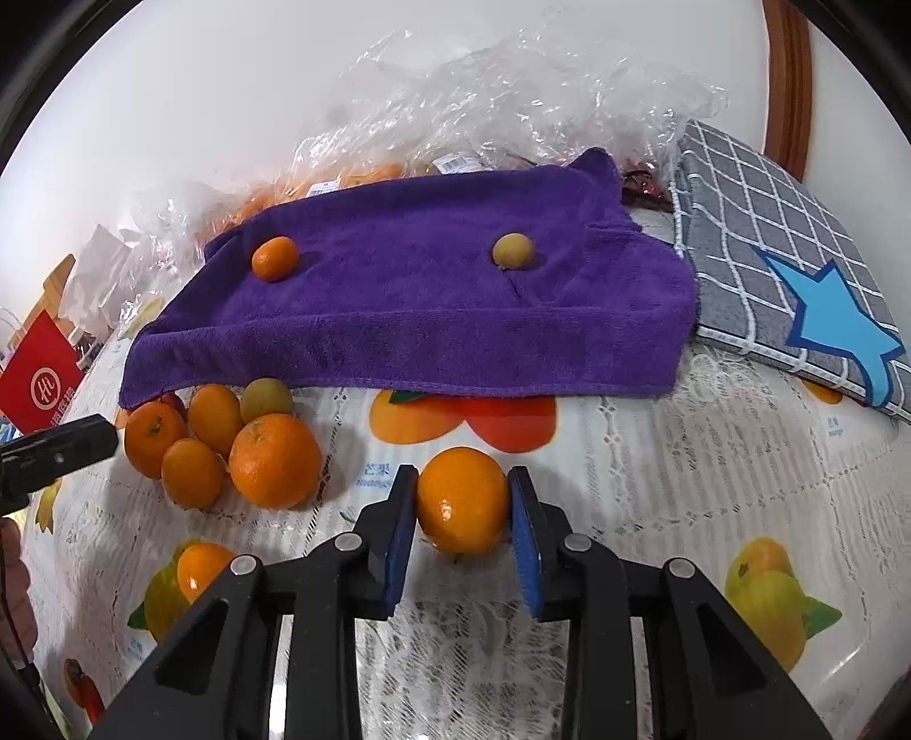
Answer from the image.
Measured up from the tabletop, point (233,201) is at 53mm.
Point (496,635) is 0mm above the tabletop.
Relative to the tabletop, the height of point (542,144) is 51mm.
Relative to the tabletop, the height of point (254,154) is 95mm.
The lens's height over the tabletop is 125mm.
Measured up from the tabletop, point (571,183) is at 29mm.
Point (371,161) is 43mm above the tabletop.
